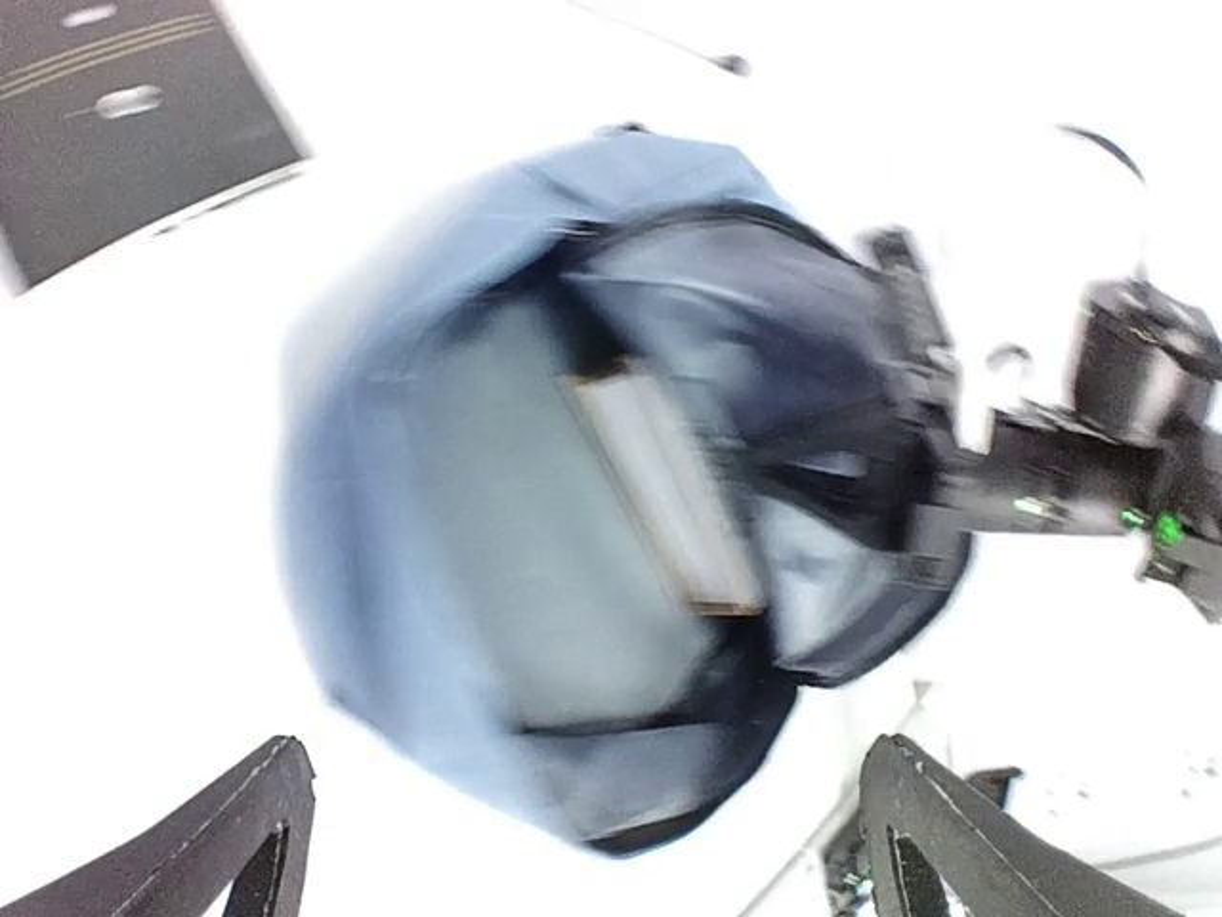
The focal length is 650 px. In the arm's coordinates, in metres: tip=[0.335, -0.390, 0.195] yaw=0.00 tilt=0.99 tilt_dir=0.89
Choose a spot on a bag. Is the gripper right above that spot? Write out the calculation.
Bag: pixel (361, 574)
Where the gripper would land: (268, 667)
Error right in the picture ≈ 0.026 m
Error up in the picture ≈ 0.040 m
Picture right, in the arm's axes = (cos(yaw), sin(yaw)) = (cos(0.00), sin(0.00)) = (1.000, 0.000)
Picture up, in the arm's axes = (-sin(yaw), cos(yaw)) = (0.000, 1.000)
Move = error right · picture right + error up · picture up = 0.026 · (1.000, 0.000) + 0.040 · (0.000, 1.000) = (0.026, 0.040) m
Goal = tip + move = (0.335, -0.390) + (0.026, 0.040) = (0.361, -0.350) m
Distance to move = √(0.026² + 0.040²) = 0.048 m
Lined up (within 0.02 m)? 0.048 ≥ 0.02, so no
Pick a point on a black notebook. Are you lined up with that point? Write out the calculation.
Black notebook: pixel (134, 113)
Where the gripper would land: (268, 667)
Error right in the picture ≈ -0.105 m
Error up in the picture ≈ 0.215 m
Picture right, in the arm's axes = (cos(yaw), sin(yaw)) = (cos(0.00), sin(0.00)) = (1.000, 0.000)
Picture up, in the arm's axes = (-sin(yaw), cos(yaw)) = (0.000, 1.000)
Move = error right · picture right + error up · picture up = -0.105 · (1.000, 0.000) + 0.215 · (0.000, 1.000) = (-0.105, 0.215) m
Goal = tip + move = (0.335, -0.390) + (-0.105, 0.215) = (0.230, -0.175) m
Distance to move = √((-0.105)² + 0.215²) = 0.239 m
Lined up (within 0.02 m)? 0.239 ≥ 0.02, so no
